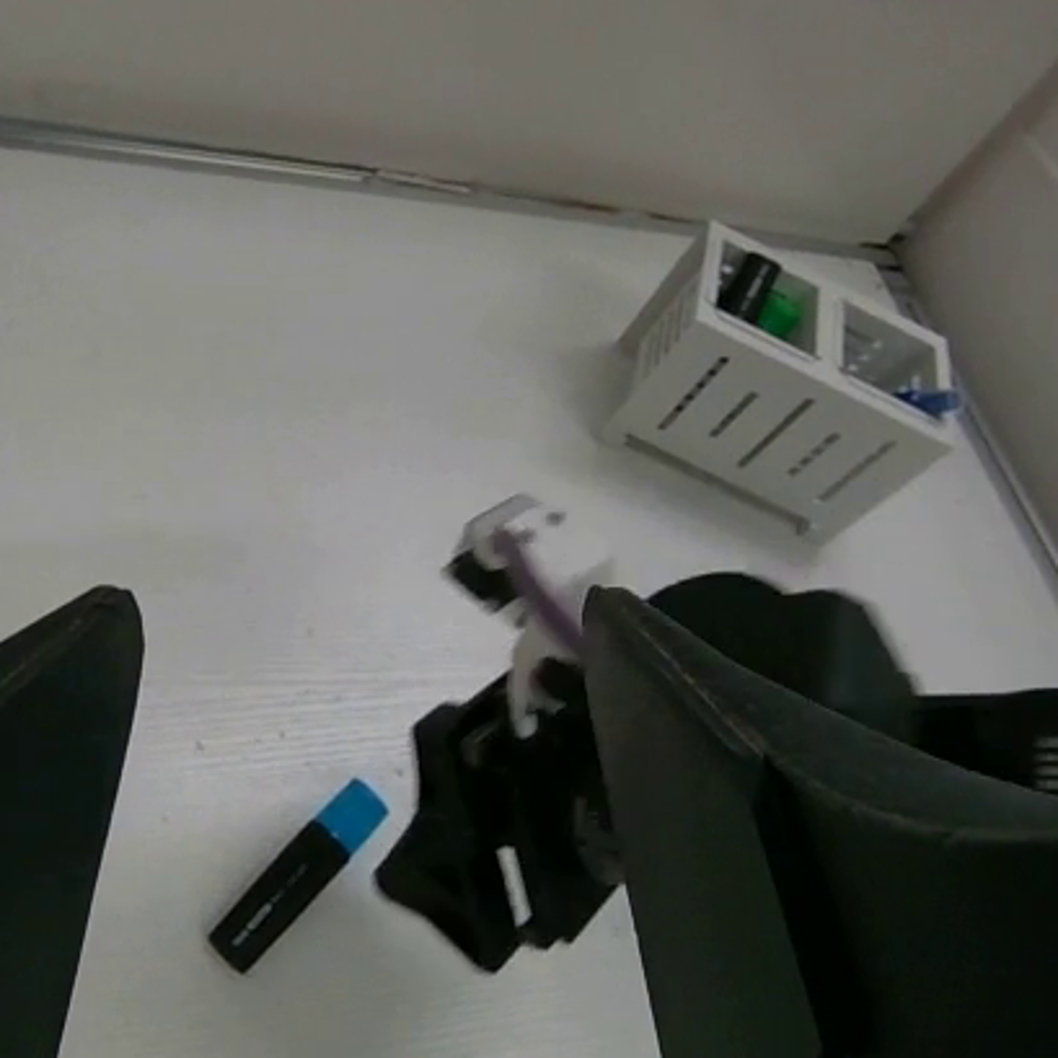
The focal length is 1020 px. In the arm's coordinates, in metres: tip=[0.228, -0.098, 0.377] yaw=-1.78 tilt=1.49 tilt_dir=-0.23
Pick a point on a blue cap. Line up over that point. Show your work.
Blue cap: pixel (353, 816)
Spot straight below the gripper: (122, 988)
Gap right in the picture ≈ 0.099 m
Gap up in the picture ≈ 0.081 m
Picture right, in the arm's axes = (cos(yaw), sin(yaw)) = (cos(-1.78), sin(-1.78)) = (-0.208, -0.978)
Picture up, in the arm's axes = (-sin(yaw), cos(yaw)) = (0.978, -0.208)
Move = gap right × picture right + gap up × picture up = 0.099 × (-0.208, -0.978) + 0.081 × (0.978, -0.208) = (0.059, -0.114) m
Target = tip + move = (0.228, -0.098) + (0.059, -0.114) = (0.287, -0.212) m
Length of the move = √(0.059² + (-0.114)²) = 0.128 m
Lined up already (within 0.02 m)? 0.128 ≥ 0.02, so no
